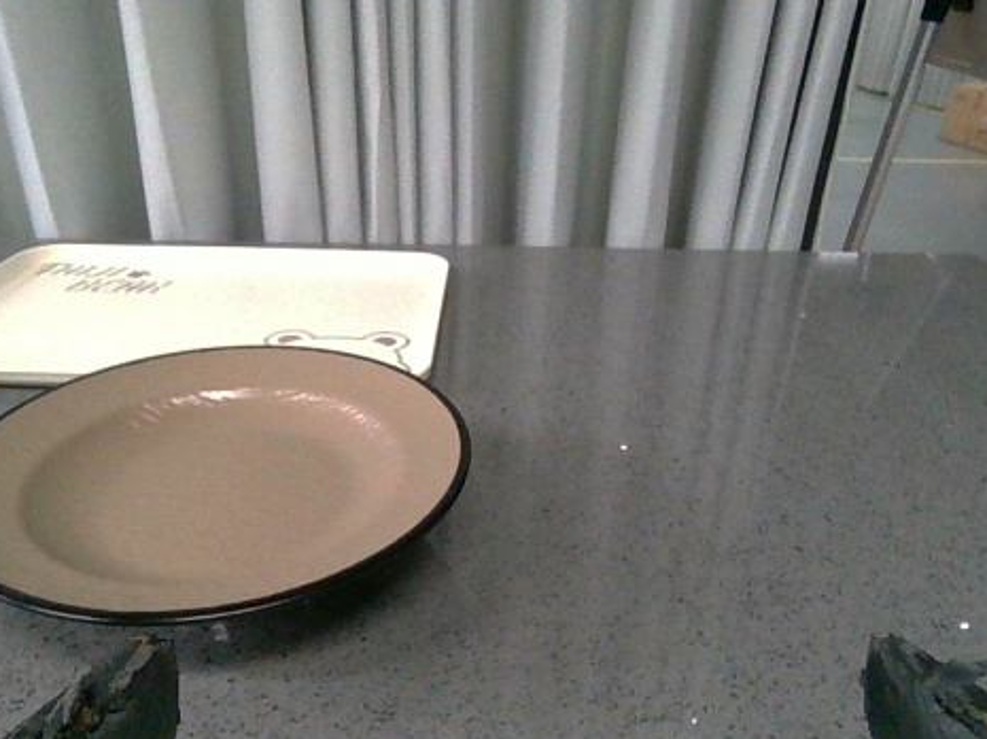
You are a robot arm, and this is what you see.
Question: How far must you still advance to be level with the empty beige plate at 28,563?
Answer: I'd say 17.8 cm.

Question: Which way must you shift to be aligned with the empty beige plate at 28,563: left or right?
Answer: Left, no doubt.

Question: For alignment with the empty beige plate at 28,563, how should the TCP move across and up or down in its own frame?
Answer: Shift 15.9 cm to the left and 11.8 cm down.

